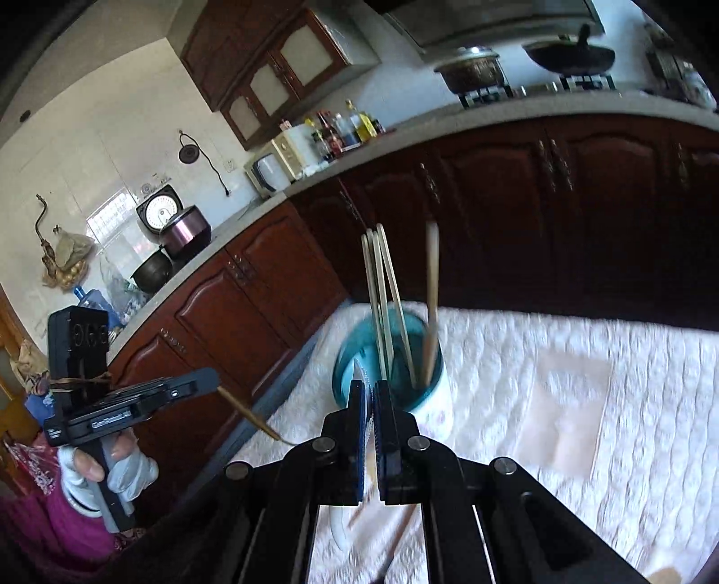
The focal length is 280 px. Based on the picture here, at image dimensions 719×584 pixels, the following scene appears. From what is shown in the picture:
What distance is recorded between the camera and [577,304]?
0.788 m

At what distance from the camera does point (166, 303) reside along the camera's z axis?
943mm

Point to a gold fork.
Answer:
[251,415]

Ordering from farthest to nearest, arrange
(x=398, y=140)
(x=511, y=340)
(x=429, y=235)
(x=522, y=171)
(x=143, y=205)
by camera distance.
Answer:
(x=143, y=205) > (x=398, y=140) > (x=522, y=171) > (x=511, y=340) > (x=429, y=235)

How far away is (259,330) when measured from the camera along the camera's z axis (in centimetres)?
127.0

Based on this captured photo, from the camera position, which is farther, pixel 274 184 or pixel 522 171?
pixel 274 184

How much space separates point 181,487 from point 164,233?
1294mm

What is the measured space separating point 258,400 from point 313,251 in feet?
2.704

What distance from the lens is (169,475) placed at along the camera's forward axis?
99.8 cm

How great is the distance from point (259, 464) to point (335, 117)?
1.453m

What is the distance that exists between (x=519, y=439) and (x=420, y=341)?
161mm

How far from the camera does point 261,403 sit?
4.307ft

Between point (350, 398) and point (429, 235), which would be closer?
point (350, 398)

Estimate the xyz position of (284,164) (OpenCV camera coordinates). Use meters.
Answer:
(-0.428, -0.855, 1.318)

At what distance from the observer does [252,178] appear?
1.568 metres

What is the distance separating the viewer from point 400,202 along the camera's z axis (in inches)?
37.75

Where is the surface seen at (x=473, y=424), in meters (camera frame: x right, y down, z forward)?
(0.133, 0.125, 0.296)

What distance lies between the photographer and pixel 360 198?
1.046m
